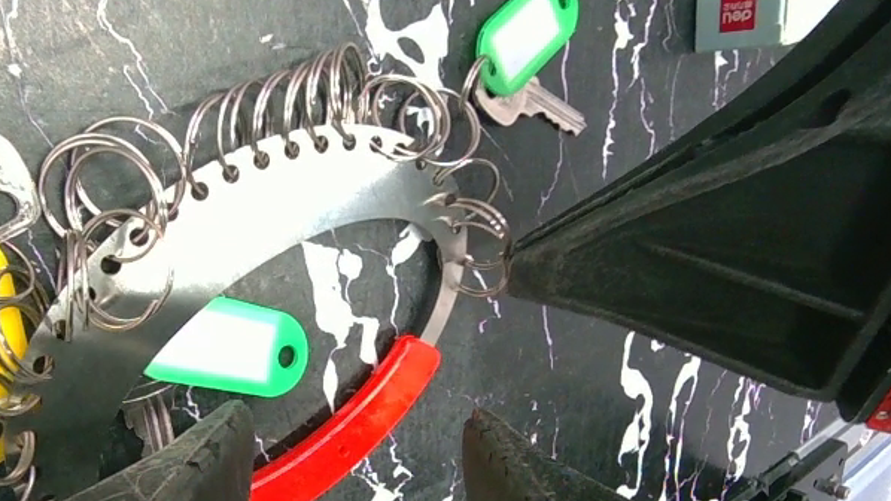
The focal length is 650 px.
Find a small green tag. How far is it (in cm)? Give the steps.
Location: (234, 351)
Edge pixels: (222, 389), (237, 300)
Apparent span = sqrt((237 - 222)^2 + (389 - 300)^2) = 90 px
Physical span: about 2.2 cm
Depth = focal length * physical span / apparent span = 650 * 2.2 / 90 = 15.9 cm
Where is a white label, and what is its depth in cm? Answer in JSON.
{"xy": [528, 33], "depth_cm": 18.8}
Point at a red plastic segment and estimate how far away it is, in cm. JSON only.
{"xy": [300, 476], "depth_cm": 17.4}
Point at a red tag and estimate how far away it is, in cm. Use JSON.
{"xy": [733, 23], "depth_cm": 23.0}
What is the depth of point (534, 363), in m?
0.233
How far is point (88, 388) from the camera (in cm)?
13.5
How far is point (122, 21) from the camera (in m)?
0.129
